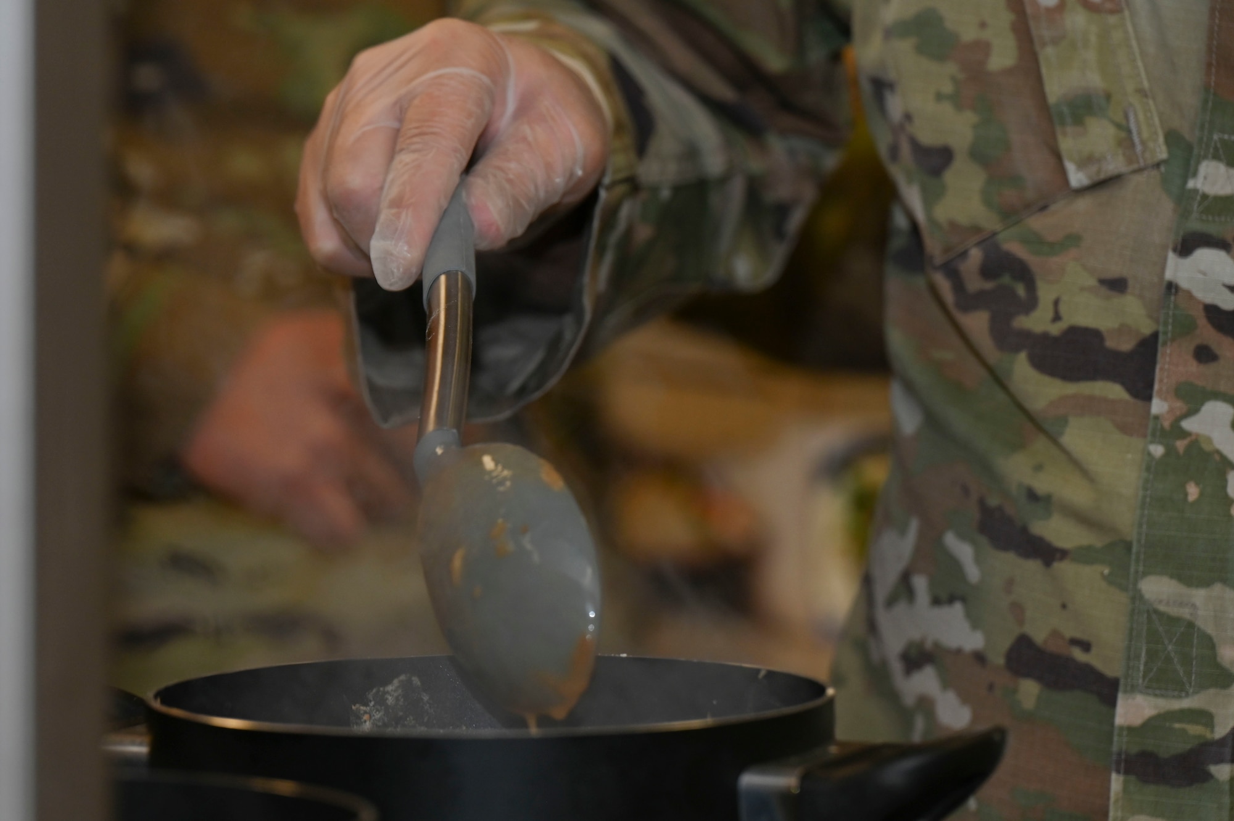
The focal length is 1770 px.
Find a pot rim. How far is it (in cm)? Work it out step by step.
Pixel: (488, 733)
Opposite edges: (148, 708), (834, 698)
Apparent size = √((834 − 148)² + (708 − 698)²) = 686 px
Real size ≈ 22.7 cm
Depth = focal length × real size ÷ apparent size = 1770 × 22.7 ÷ 686 = 58.6 cm
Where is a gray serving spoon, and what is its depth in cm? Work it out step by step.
Pixel: (496, 522)
Opposite edges: (459, 185), (544, 714)
Apparent size = √((544 − 459)² + (714 − 185)²) = 536 px
Real size ≈ 19.5 cm
Depth = focal length × real size ÷ apparent size = 1770 × 19.5 ÷ 536 = 64.4 cm
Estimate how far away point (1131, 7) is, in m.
0.93
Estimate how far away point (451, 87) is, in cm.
93.7
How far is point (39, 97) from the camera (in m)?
0.38
